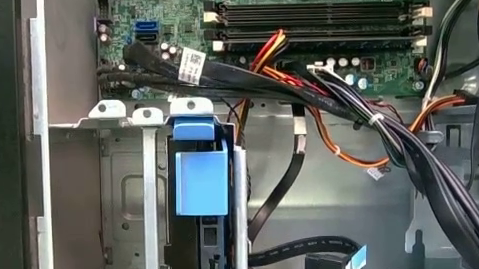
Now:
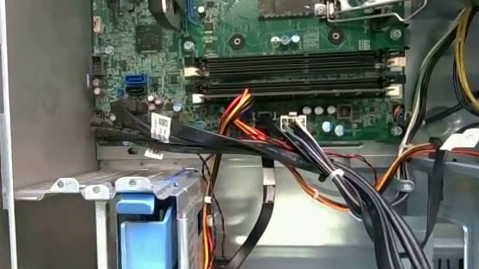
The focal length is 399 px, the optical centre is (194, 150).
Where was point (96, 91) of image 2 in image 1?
[103, 37]
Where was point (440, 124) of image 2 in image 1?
[458, 80]
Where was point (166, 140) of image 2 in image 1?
[195, 81]
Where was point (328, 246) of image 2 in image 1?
[344, 207]
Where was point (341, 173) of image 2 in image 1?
[381, 117]
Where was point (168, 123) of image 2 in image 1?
[202, 60]
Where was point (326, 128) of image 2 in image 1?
[349, 81]
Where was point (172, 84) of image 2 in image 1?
[186, 33]
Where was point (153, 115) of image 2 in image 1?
[185, 51]
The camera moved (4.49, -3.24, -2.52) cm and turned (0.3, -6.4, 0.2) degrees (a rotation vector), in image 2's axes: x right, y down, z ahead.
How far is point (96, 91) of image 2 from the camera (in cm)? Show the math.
Same point in image 1: (103, 37)
Lens distortion: small
With the camera's turn undone = (103, 37) rotated by (-0.3, 6.4, -0.2) degrees = (149, 42)
Disparity in x = 149 − 96 = 53 px
Pixels from centre = 149 − 194 = -45 px
Depth = (focal length × move right − pixels from centre × move ahead) ÷ disparity = (399 × 4.49 − (-45) × (-2.52)) ÷ 53 = (1791.51 − 113.4) ÷ 53 = 1678.11 ÷ 53 = 31.7 cm
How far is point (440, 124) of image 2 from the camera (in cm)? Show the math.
Same point in image 1: (458, 80)
Lens distortion: small
With the camera's turn undone = (458, 80) rotated by (-0.3, 6.4, -0.2) degrees = (527, 75)
Disparity in x = 527 − 440 = 87 px
Pixels from centre = 527 − 194 = 333 px
Depth = (focal length × move right − pixels from centre × move ahead) ÷ disparity = (399 × 4.49 − 333 × (-2.52)) ÷ 87 = (1791.51 − (-839.16)) ÷ 87 = 2630.67 ÷ 87 = 30.2 cm
